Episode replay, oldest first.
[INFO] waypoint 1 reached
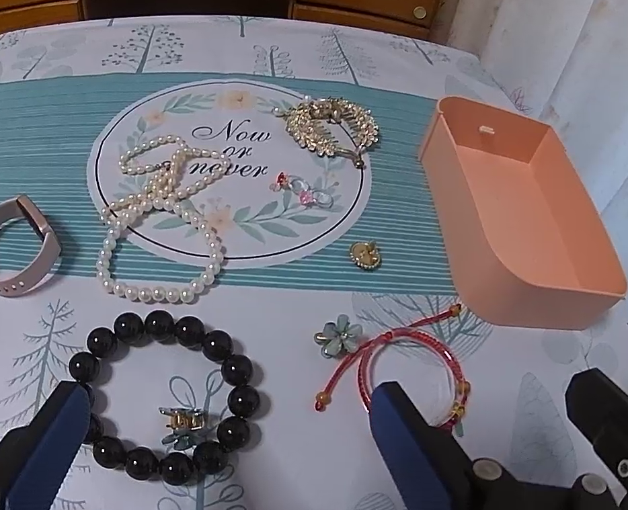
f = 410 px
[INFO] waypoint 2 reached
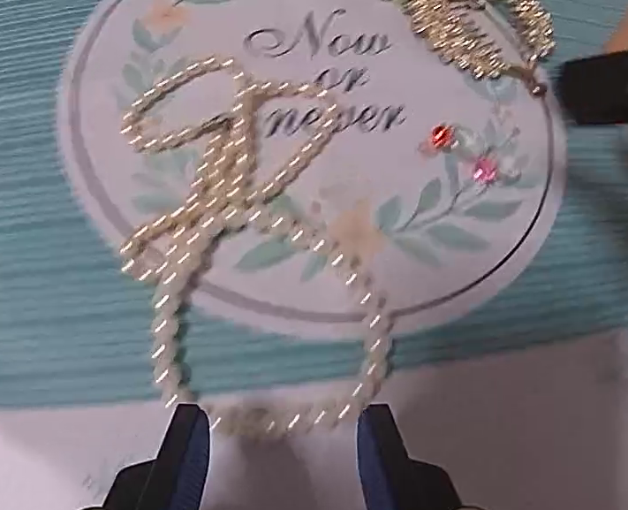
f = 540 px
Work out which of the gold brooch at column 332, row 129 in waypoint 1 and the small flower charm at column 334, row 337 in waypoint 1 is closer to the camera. small flower charm
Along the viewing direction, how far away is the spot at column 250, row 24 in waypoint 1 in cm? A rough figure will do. 44
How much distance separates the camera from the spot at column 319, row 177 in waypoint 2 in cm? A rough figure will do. 19
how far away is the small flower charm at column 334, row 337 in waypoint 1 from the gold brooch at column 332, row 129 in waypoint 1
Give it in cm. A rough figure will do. 18
